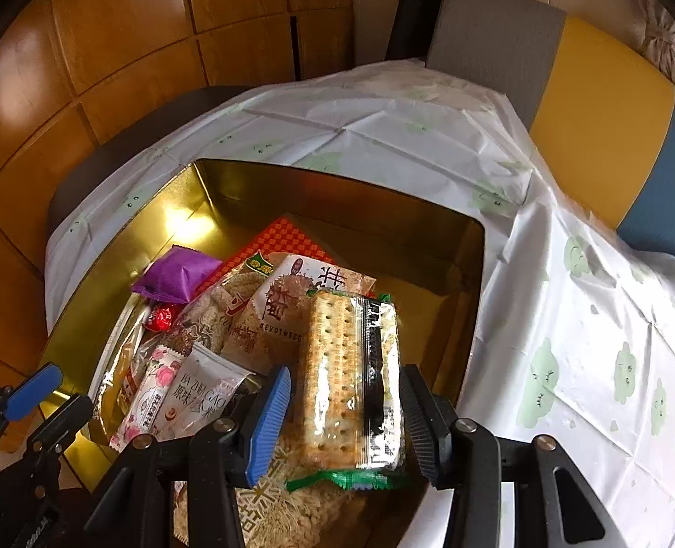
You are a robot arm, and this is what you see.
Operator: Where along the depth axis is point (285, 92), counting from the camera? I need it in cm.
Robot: 44.8cm
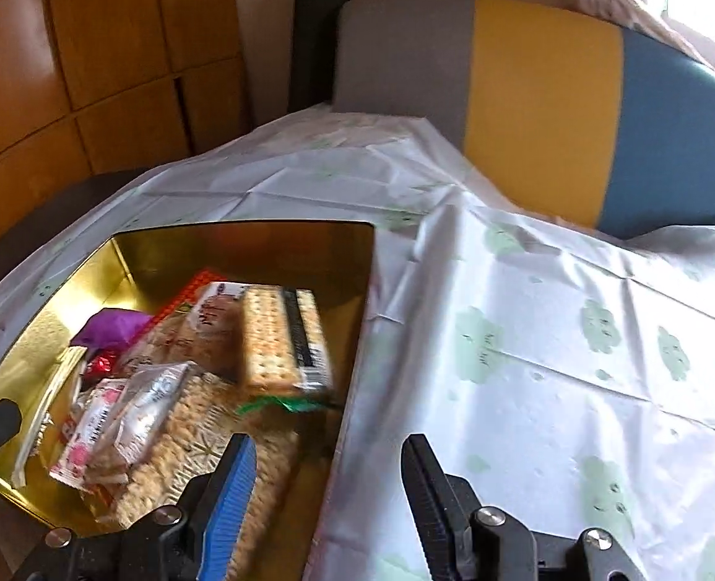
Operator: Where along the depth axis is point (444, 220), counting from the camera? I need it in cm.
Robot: 36.0cm
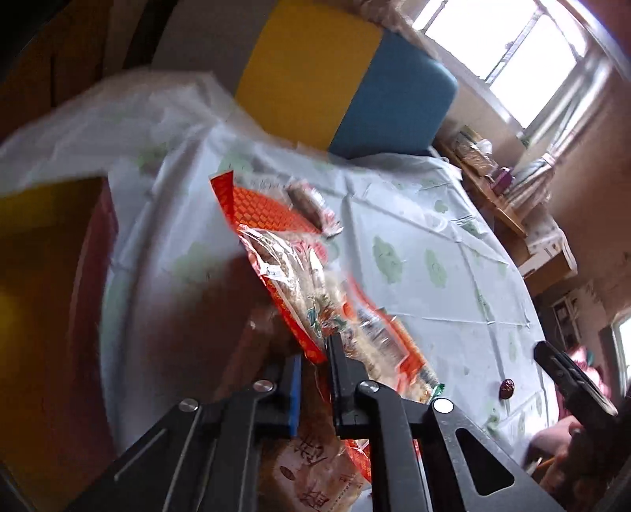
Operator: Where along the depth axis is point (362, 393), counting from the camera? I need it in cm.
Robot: 7.2cm
